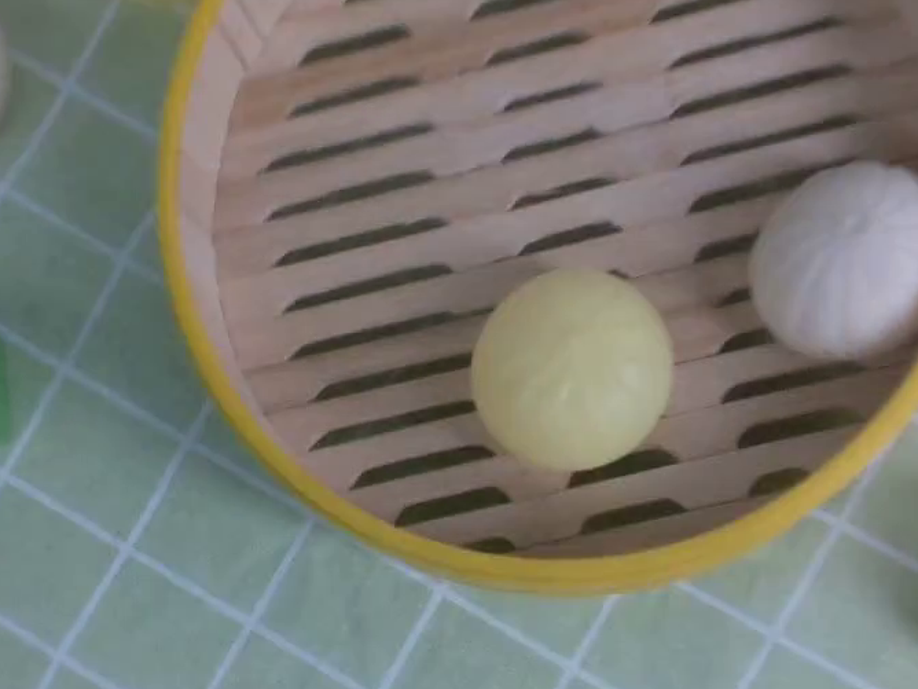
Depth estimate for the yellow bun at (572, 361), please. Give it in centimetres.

roughly 34 cm

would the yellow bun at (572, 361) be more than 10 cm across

no

